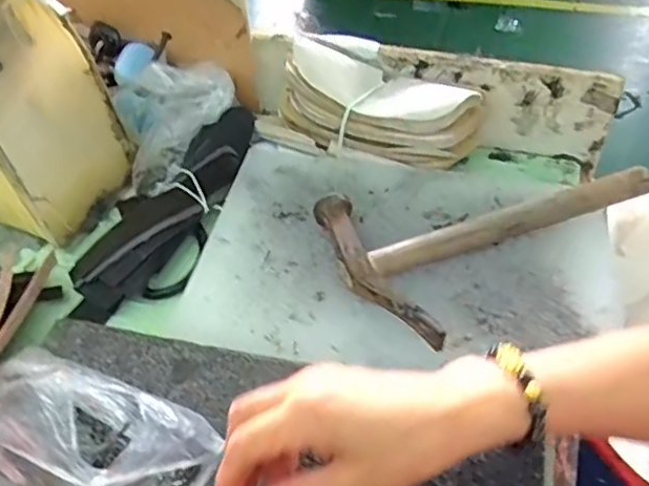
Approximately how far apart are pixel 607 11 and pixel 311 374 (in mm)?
2186

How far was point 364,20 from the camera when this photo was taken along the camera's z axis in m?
2.068

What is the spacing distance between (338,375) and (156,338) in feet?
0.568

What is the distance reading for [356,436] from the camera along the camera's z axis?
297mm

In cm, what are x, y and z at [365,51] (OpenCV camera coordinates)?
(3.5, -16.1, 54.4)

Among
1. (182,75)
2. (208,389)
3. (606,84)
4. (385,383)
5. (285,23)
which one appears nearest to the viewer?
(385,383)

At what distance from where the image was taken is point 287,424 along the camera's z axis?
301mm

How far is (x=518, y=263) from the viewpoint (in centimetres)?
46.1

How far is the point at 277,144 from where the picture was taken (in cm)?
56.8

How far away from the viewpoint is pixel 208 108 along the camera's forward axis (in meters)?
0.564

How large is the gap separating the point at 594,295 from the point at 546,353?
0.435ft

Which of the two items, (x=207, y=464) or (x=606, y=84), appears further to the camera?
(x=606, y=84)

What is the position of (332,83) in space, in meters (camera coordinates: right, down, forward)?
(0.007, -0.133, 0.536)

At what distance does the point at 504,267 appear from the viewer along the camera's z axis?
460 millimetres

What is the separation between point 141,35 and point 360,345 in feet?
1.222

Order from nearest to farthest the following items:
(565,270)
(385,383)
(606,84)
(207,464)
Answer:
(385,383), (207,464), (565,270), (606,84)

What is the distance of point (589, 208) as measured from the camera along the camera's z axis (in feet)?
1.567

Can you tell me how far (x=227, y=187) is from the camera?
0.538 meters

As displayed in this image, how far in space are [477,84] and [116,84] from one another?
0.316 m

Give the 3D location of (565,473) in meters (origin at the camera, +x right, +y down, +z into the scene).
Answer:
(0.156, 0.149, 0.409)

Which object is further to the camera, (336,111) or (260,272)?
(336,111)

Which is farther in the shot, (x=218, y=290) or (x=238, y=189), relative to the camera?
(x=238, y=189)

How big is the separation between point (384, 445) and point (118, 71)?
0.427 meters
